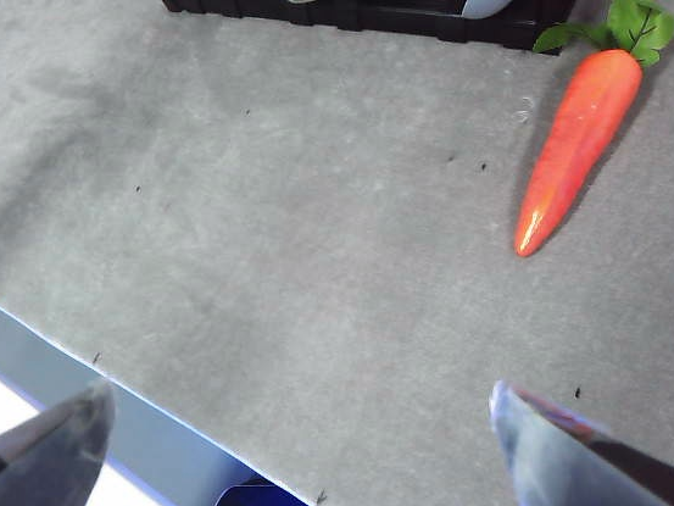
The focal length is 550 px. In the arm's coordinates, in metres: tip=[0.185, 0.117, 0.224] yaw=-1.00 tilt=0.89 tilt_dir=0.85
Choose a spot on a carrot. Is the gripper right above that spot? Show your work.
Carrot: at (638, 29)
Going straight down, the gripper lands at: (422, 499)
Gap right in the picture ≈ 0.165 m
Gap up in the picture ≈ 0.271 m
Picture right, in the arm's axes = (cos(yaw), sin(yaw)) = (cos(-1.00), sin(-1.00)) = (0.540, -0.841)
Picture up, in the arm's axes = (-sin(yaw), cos(yaw)) = (0.841, 0.540)
Move = gap right * picture right + gap up * picture up = 0.165 * (0.540, -0.841) + 0.271 * (0.841, 0.540) = (0.317, 0.008) m
Target = tip + move = (0.185, 0.117) + (0.317, 0.008) = (0.502, 0.125) m
Distance to move = sqrt(0.317^2 + 0.008^2) = 0.317 m
Lined up (within 0.02 m)? 0.317 >= 0.02, so no
